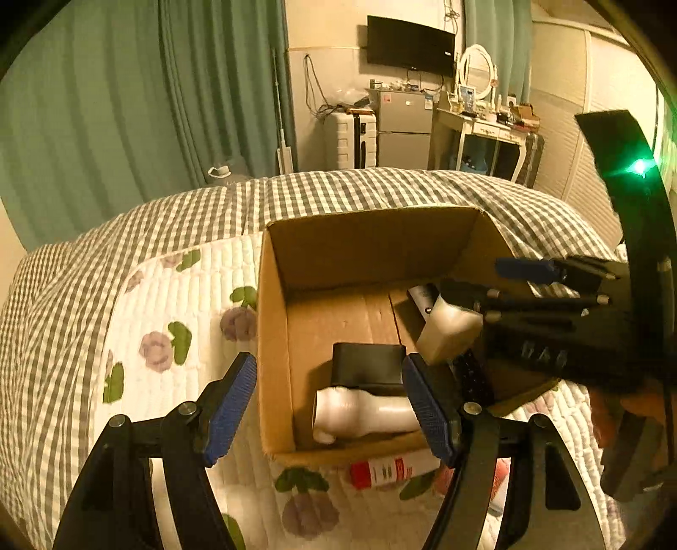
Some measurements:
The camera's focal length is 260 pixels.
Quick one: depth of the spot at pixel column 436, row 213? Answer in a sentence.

From the viewpoint of this photo, the spot at pixel column 436, row 213 is 22.8cm away.

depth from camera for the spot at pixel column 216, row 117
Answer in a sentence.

The spot at pixel column 216, row 117 lies at roughly 157.3cm from the camera.

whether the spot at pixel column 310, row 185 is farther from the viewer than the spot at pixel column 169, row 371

Yes.

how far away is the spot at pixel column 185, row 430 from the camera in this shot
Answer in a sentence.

The camera sees the spot at pixel column 185, row 430 at a depth of 6.1cm.

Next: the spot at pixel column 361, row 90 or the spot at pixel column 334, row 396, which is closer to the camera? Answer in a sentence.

Between the spot at pixel column 334, row 396 and the spot at pixel column 361, row 90, the nearer to the camera turns out to be the spot at pixel column 334, row 396.

